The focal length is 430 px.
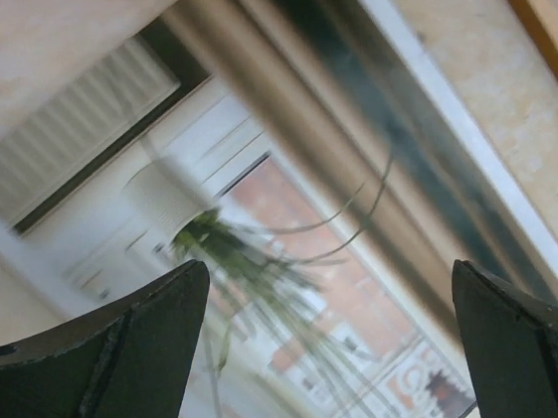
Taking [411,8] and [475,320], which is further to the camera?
[411,8]

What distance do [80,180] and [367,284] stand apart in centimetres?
20.5

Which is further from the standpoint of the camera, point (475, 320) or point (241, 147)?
point (241, 147)

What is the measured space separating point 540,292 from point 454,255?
89 mm

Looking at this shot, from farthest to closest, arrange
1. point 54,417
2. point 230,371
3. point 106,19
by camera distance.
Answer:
1. point 230,371
2. point 106,19
3. point 54,417

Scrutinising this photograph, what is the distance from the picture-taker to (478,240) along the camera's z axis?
12.52 inches

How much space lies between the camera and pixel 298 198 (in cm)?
29.9

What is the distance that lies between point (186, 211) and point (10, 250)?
10.9 cm

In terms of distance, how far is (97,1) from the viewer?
0.907 feet

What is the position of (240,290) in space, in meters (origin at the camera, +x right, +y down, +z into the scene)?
(-0.026, 0.056, 0.302)

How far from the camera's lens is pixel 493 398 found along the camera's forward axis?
106mm

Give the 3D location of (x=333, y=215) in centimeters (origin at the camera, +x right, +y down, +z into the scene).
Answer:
(3.9, 0.5, 30.2)

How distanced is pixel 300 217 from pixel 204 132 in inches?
3.38

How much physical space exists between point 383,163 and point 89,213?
0.652ft

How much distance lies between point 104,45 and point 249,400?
0.257 meters

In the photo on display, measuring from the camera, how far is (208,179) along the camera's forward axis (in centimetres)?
29.2

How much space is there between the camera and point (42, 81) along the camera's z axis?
10.96 inches

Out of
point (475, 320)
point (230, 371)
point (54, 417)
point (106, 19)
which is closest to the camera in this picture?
point (54, 417)

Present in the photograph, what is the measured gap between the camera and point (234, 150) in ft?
0.957

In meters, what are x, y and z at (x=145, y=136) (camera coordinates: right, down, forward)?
(-0.084, -0.046, 0.286)

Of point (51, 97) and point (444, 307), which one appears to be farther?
point (444, 307)

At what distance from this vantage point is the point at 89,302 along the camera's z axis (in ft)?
0.964

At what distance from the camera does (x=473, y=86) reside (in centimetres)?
30.7
